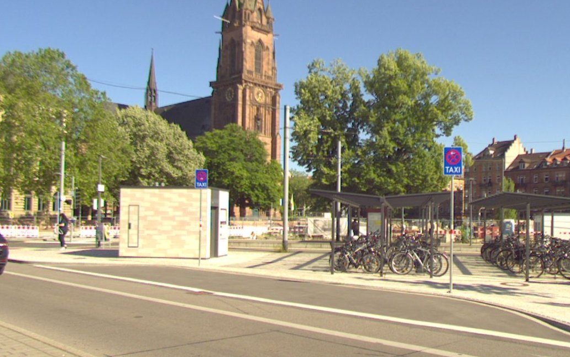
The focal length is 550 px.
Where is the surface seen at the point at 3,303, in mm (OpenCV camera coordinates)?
(-5120, 2229, 10654)

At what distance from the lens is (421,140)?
189 ft

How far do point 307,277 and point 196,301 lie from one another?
5.23 metres

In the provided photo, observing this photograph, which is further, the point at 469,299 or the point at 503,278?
the point at 503,278

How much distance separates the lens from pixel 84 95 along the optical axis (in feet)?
223

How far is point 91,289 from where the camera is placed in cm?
1328

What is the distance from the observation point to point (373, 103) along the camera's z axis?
65.0 metres

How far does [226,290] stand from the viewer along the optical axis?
12925mm

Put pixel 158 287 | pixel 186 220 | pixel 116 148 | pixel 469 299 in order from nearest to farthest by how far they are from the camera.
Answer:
pixel 469 299 < pixel 158 287 < pixel 186 220 < pixel 116 148

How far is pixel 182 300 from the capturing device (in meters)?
11.3

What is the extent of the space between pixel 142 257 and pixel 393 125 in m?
43.8

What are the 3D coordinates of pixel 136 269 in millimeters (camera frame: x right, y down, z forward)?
(-4831, 2929, 18682)

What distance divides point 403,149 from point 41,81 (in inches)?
1609

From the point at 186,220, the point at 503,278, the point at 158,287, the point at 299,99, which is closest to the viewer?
the point at 158,287

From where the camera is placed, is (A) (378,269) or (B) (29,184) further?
(B) (29,184)

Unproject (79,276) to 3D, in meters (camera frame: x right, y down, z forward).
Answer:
(-5.93, 2.80, 16.79)

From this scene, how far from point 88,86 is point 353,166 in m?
32.7

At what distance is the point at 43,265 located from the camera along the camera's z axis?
806 inches

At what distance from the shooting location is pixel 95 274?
1725 cm

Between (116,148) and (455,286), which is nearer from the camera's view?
(455,286)

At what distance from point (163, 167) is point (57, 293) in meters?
62.5

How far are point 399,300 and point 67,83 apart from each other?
6687 centimetres

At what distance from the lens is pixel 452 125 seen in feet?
197
